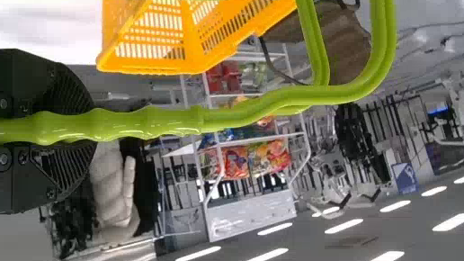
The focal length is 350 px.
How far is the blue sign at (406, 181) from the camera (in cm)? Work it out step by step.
True size ≈ 55.3 cm
Edges: (401, 163), (409, 192)
Apparent size = √((409 − 401)² + (192 − 163)²) = 30 px
Distance = focal length × true size / apparent size = 350 × 55.3 / 30 = 645.2 cm
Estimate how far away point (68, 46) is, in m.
1.021
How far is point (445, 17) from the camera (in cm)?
339.3
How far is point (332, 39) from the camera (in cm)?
204.5
